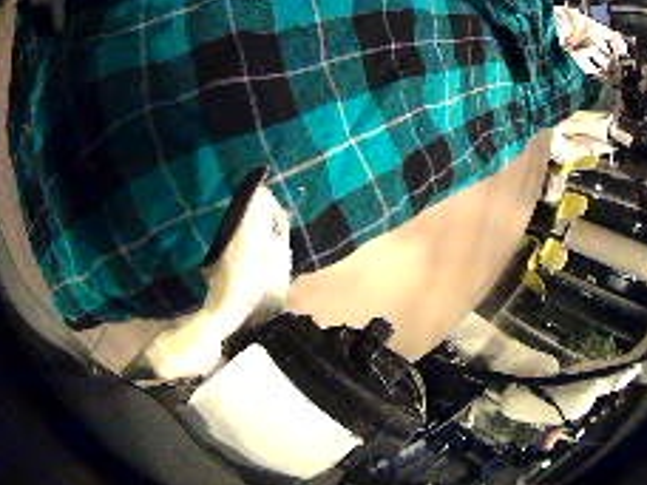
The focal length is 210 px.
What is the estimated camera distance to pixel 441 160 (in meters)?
0.122

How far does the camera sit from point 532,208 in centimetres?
33.6

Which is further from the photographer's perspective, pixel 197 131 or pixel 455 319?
pixel 455 319

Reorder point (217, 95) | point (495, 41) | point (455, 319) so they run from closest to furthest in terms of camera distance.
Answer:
1. point (217, 95)
2. point (495, 41)
3. point (455, 319)

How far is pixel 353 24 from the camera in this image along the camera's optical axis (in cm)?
7.0

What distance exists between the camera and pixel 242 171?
3.35 inches

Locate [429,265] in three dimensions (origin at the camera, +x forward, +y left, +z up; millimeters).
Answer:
(234, -117, -32)

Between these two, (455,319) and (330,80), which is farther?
(455,319)

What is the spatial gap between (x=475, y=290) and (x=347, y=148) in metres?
0.388

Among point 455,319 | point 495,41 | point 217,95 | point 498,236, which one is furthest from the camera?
point 455,319

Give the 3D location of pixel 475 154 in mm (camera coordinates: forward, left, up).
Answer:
(140, -126, 64)

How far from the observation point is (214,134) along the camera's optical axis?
0.075 m

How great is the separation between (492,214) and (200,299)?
0.333 m

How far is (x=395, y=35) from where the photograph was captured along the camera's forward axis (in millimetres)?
77

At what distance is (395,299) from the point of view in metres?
0.238

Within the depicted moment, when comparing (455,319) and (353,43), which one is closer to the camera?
(353,43)

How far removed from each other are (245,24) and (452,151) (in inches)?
5.93

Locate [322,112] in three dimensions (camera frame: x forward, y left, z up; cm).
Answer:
(8.9, 0.2, 6.0)

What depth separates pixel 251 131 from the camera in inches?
3.17

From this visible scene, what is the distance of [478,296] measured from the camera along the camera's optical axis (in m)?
0.374

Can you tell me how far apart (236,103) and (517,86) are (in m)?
0.275

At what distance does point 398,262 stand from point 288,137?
16.2cm

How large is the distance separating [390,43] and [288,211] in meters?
0.108
